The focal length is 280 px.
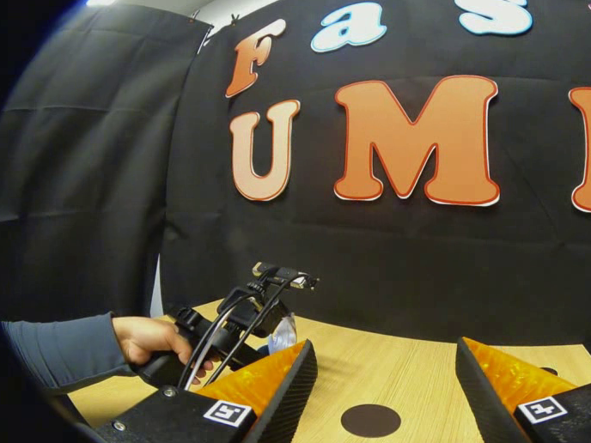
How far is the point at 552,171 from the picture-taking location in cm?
31.9

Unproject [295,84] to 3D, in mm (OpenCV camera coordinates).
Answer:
(-30, -424, 679)

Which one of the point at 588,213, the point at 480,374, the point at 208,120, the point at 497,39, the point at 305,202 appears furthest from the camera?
the point at 208,120

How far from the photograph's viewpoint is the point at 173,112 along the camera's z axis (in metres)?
0.943

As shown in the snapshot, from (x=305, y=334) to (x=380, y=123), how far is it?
0.586 m

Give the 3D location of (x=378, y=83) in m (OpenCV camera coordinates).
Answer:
(0.160, -0.353, 0.525)

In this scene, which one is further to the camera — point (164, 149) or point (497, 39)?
point (164, 149)

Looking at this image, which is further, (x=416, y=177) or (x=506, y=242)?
(x=416, y=177)

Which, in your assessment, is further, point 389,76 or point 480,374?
point 389,76

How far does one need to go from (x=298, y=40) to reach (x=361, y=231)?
67.0 centimetres

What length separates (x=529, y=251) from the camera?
14.52 inches

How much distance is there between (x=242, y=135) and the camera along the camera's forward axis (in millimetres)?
820

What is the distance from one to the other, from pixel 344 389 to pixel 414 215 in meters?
0.408

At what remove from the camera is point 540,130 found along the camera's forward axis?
0.322 metres

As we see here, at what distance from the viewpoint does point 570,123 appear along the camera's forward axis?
0.276m

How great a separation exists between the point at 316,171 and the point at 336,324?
446 millimetres

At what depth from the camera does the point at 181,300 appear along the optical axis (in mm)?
982

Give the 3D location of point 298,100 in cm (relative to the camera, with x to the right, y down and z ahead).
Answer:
(-1.3, -36.3, 67.3)

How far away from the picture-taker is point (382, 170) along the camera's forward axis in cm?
54.5

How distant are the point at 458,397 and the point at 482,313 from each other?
8.76 inches

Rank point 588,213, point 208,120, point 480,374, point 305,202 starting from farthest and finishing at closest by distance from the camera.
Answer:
1. point 208,120
2. point 305,202
3. point 588,213
4. point 480,374

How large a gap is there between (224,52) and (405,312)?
46.67 inches

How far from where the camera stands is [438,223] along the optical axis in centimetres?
48.4
